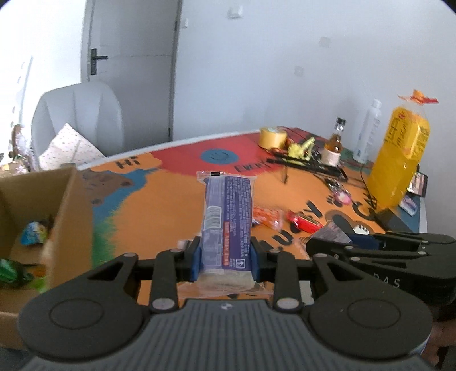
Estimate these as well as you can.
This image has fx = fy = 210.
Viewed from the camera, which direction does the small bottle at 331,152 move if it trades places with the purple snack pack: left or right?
left
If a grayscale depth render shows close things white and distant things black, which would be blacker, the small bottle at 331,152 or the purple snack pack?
the small bottle
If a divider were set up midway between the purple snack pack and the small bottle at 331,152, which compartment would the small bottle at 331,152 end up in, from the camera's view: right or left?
right
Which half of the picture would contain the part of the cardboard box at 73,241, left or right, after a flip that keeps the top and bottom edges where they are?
right
